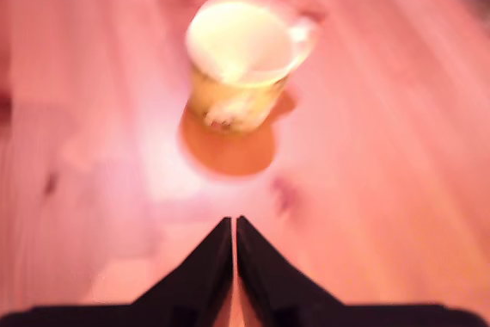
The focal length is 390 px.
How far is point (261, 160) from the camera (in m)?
0.311
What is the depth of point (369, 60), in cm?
38.5
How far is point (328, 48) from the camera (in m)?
0.388
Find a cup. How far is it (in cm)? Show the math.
Location: (248, 40)
Edge pixels: (189, 26), (283, 88)
Apparent size = √((283 - 189)² + (88 - 26)²) = 113 px
Real size ≈ 7.8 cm
Distance = focal length · real size / apparent size = 390 · 7.8 / 113 = 26.9 cm
